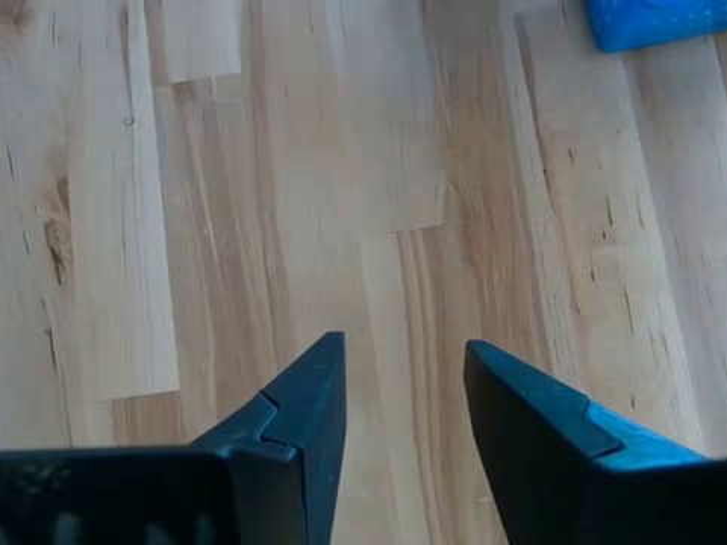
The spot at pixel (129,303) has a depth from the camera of 22.5 centimetres.
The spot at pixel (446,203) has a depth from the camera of 22.4 centimetres.
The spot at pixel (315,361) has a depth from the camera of 8.9 centimetres.
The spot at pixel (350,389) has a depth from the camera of 21.7 centimetres.
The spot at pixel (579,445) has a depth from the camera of 6.2 centimetres.
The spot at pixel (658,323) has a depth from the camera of 21.3 centimetres.
